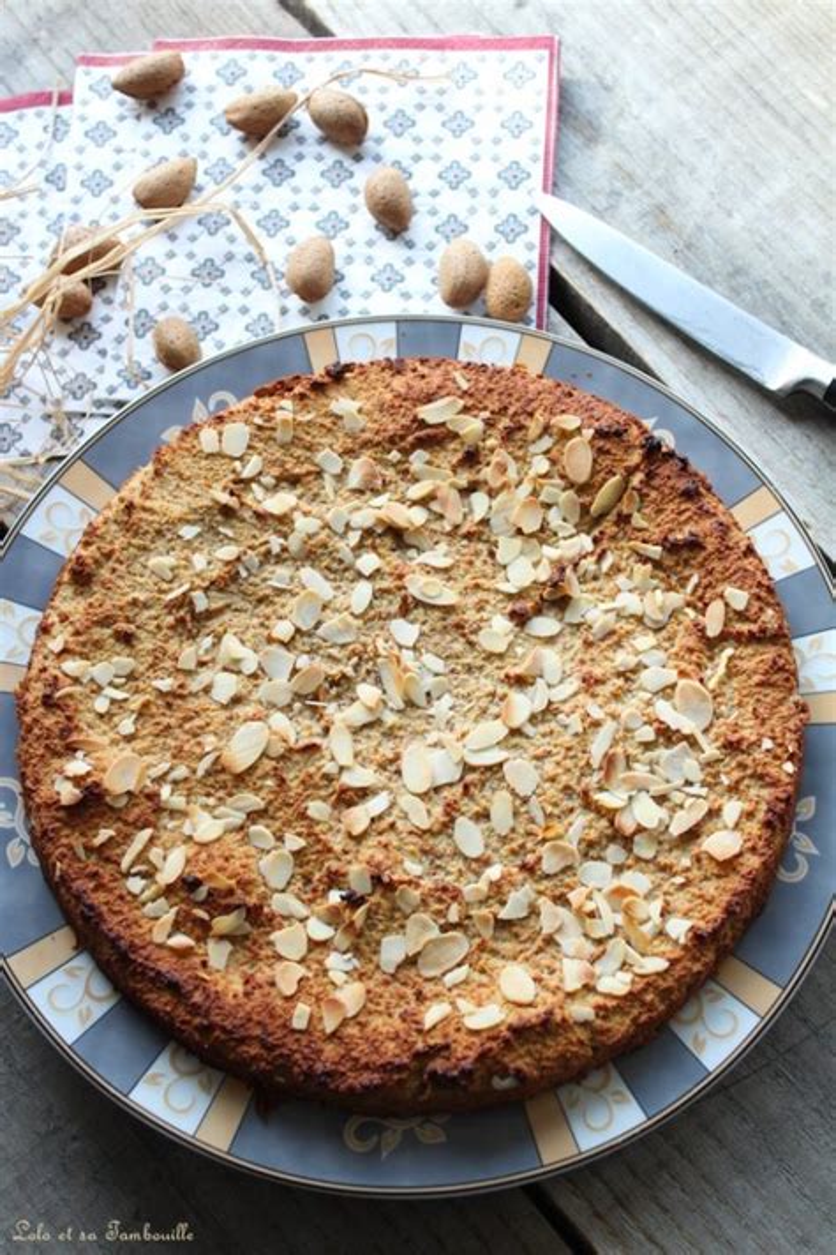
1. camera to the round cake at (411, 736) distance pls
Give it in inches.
27.5 in
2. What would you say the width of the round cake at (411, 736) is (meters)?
0.245 m
